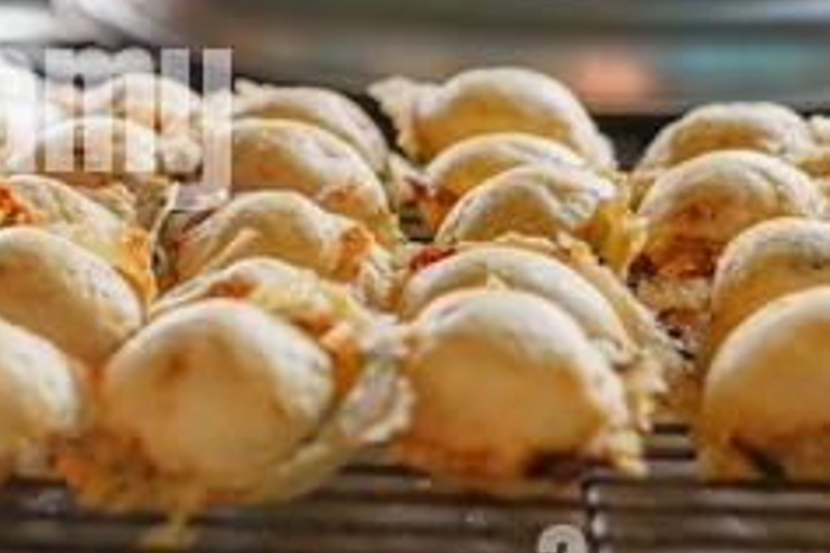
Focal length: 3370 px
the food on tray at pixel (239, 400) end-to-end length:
5.3 cm.
